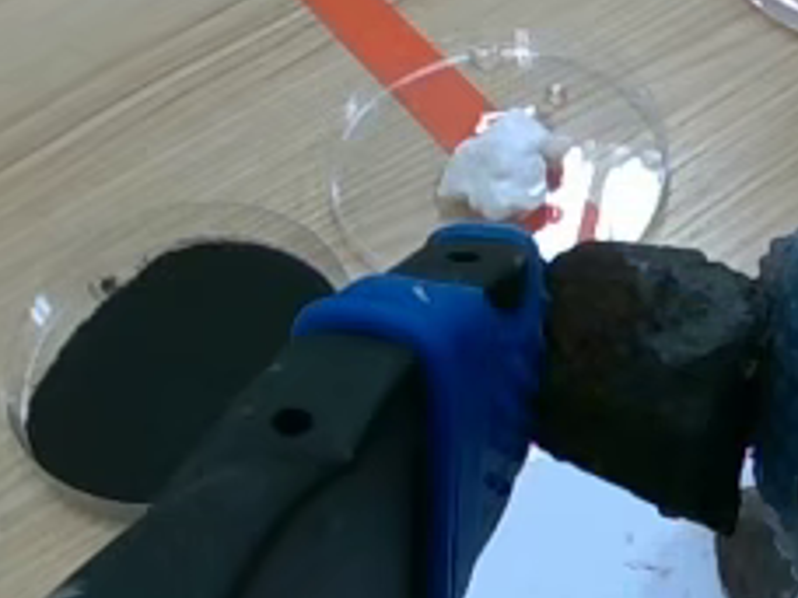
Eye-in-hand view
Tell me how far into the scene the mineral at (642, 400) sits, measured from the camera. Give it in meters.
0.145
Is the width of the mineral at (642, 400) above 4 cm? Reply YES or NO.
NO
